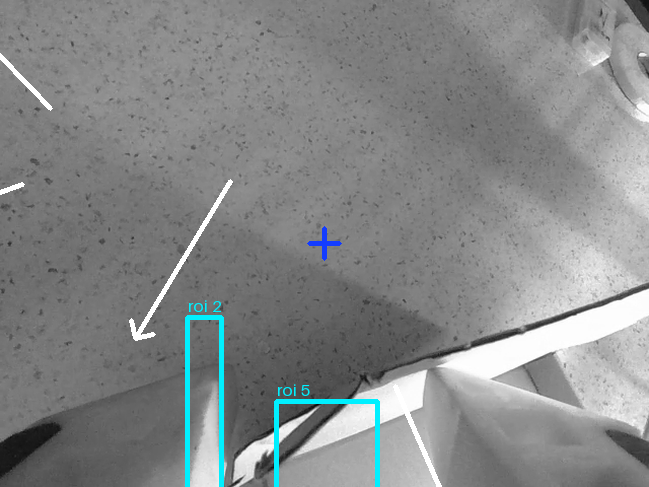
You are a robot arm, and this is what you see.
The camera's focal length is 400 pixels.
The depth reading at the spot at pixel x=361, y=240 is 26.6 centimeters.
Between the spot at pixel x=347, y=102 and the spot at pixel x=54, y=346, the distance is 23.4 centimeters.
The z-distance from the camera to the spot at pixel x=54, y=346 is 18.4 centimeters.
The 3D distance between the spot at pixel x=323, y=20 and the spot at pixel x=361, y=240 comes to 17.4 centimeters.
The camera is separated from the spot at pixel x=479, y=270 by 30.1 centimeters.
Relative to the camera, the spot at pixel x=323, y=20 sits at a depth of 30.0 centimeters.
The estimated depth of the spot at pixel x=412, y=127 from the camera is 31.0 centimeters.
